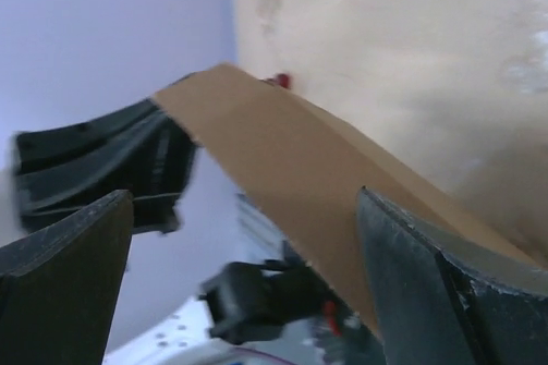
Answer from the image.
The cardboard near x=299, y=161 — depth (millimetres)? 170 mm
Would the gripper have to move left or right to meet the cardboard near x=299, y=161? right
